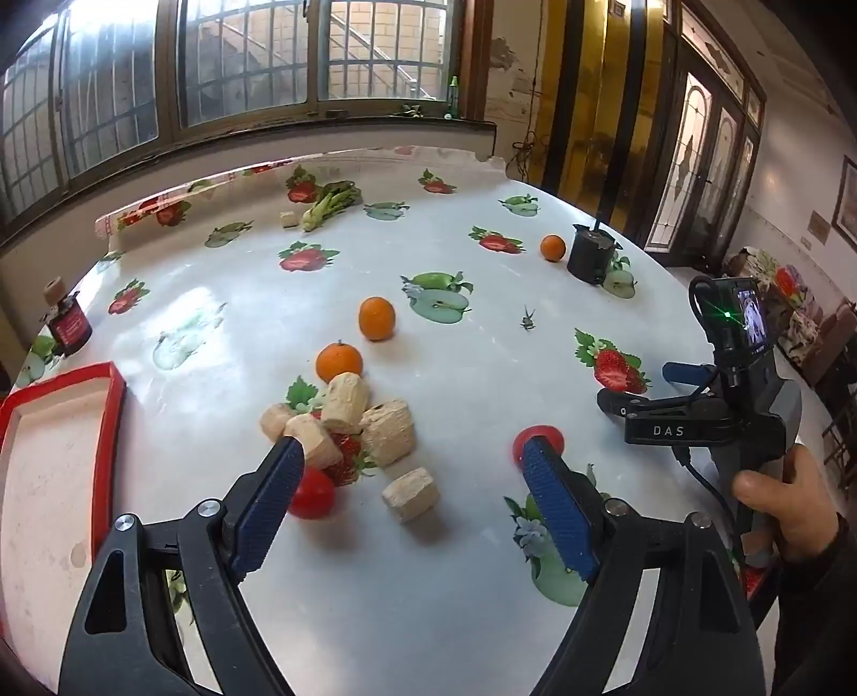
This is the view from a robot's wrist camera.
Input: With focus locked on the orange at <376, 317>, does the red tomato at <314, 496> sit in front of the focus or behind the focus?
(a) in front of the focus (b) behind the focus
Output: (a)
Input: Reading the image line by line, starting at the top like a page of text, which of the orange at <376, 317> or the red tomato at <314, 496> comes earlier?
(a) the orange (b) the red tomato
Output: (a)
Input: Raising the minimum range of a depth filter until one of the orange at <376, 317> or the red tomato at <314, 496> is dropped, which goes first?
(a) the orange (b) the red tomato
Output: (b)
